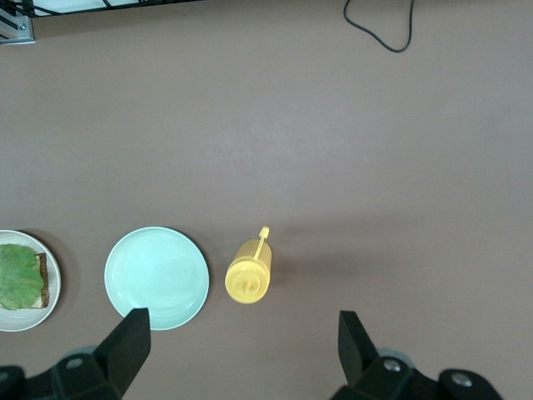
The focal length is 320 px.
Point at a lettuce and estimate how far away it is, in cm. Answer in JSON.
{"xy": [21, 279], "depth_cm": 61.3}
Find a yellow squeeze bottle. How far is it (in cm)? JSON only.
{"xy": [248, 271], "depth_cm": 44.5}
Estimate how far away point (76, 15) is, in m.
0.592
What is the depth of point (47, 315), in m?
0.617
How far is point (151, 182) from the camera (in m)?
0.612
